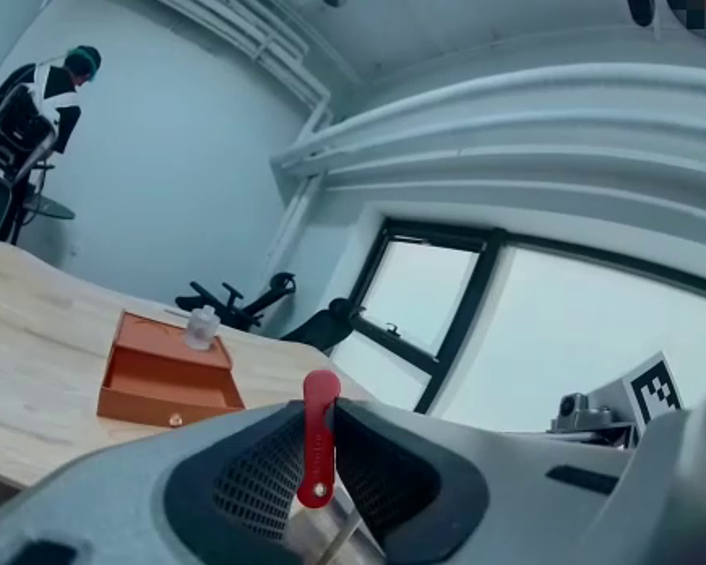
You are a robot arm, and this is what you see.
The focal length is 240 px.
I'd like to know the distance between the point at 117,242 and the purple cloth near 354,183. not found
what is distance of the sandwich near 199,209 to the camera not in view
